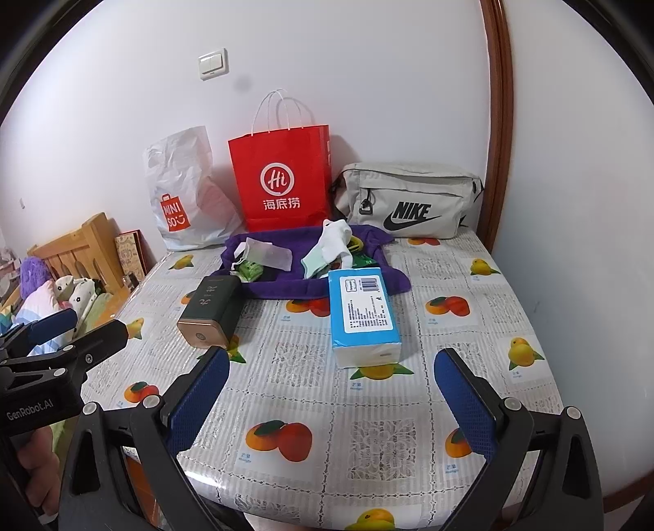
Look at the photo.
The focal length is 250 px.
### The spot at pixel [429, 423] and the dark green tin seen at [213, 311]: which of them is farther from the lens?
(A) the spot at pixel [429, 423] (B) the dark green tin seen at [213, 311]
B

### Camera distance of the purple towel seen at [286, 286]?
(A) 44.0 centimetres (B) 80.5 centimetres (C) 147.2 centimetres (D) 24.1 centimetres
A

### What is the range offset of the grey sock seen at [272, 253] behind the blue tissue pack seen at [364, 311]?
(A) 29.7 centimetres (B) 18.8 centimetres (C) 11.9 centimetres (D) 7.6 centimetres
B

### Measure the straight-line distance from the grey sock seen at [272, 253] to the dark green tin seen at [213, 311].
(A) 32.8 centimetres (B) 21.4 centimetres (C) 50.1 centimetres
B

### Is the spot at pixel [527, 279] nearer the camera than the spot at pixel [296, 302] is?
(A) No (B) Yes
A

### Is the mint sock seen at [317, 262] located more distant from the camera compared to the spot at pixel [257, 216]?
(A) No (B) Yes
A

